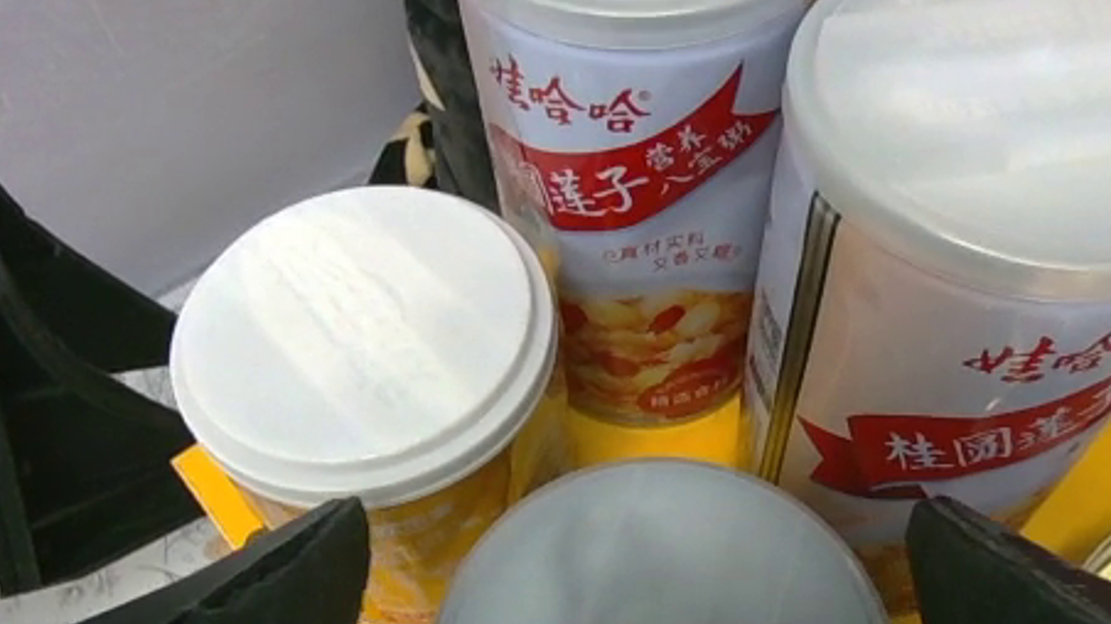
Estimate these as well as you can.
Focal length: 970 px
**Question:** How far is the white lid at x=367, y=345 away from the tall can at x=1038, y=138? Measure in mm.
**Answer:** about 107mm

